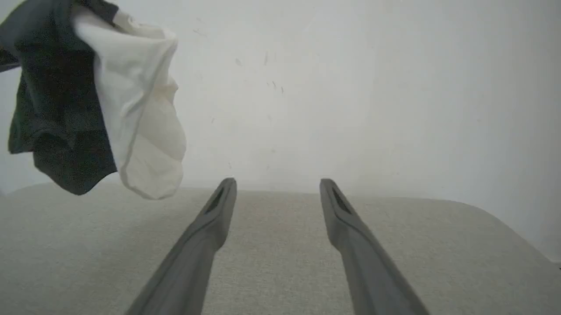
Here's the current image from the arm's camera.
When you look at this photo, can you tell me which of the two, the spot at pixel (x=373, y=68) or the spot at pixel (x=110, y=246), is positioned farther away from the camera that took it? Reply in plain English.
The spot at pixel (x=373, y=68), I'd say.
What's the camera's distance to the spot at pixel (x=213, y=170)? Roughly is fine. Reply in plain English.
Estimated at 605 millimeters.
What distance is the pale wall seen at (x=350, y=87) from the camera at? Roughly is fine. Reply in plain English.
I'd estimate 467 millimeters.
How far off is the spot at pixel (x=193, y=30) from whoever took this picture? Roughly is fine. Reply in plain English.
About 464 millimeters from the camera.
